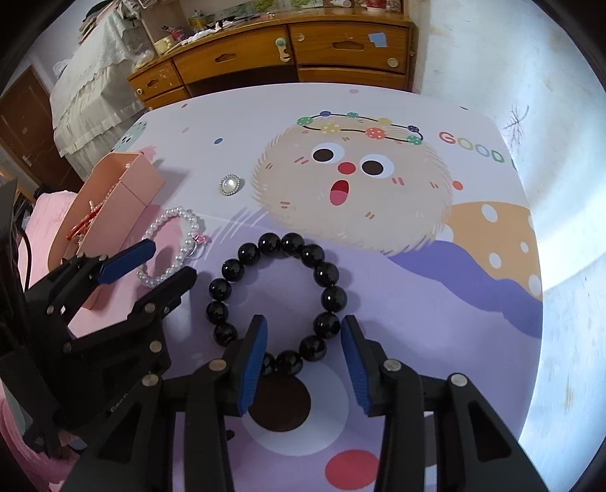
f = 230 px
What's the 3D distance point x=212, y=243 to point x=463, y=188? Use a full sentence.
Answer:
The distance separating point x=212, y=243 and point x=463, y=188 is roughly 21.2 cm.
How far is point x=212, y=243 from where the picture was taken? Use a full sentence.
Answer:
From the lens, point x=212, y=243 is about 17.0 cm away.
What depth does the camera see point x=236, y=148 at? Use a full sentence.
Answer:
Point x=236, y=148 has a depth from the camera of 21.4 cm.
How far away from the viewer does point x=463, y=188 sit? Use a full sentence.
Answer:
In this image, the depth of point x=463, y=188 is roughly 15.7 cm.
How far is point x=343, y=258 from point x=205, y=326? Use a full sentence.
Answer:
A string stretched from point x=343, y=258 to point x=205, y=326 would measure 10.5 cm.
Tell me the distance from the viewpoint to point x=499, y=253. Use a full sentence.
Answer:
Looking through the camera, point x=499, y=253 is about 13.1 cm away.
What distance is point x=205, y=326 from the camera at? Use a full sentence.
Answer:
In camera coordinates, point x=205, y=326 has a depth of 14.5 cm.
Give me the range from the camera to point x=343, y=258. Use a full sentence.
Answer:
The distance from the camera to point x=343, y=258 is 14.9 cm.
